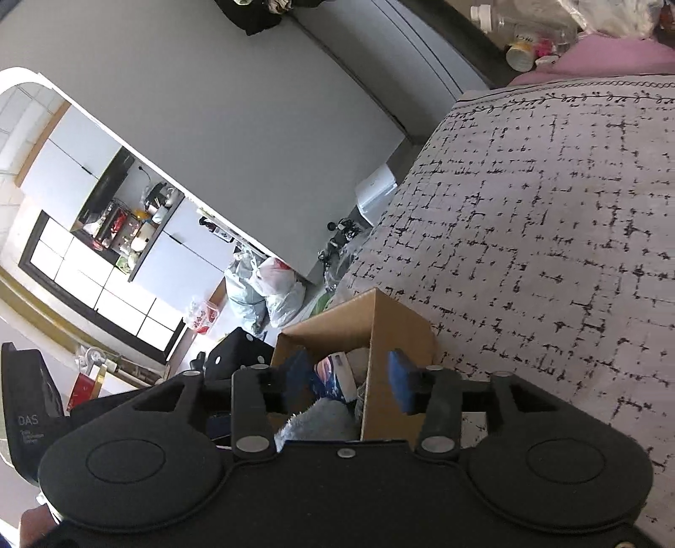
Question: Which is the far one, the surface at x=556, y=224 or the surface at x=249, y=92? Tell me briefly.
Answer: The surface at x=249, y=92 sits farther back.

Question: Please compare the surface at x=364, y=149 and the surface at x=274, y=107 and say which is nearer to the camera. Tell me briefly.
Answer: The nearer one is the surface at x=274, y=107.

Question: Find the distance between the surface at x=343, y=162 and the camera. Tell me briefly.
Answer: The surface at x=343, y=162 sits about 55.3 inches away.

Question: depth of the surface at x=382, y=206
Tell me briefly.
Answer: 49.8 inches or so.

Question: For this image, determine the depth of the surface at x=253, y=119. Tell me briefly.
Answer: Somewhere near 45.6 inches.

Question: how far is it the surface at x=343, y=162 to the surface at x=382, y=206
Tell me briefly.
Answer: About 12.8 inches.

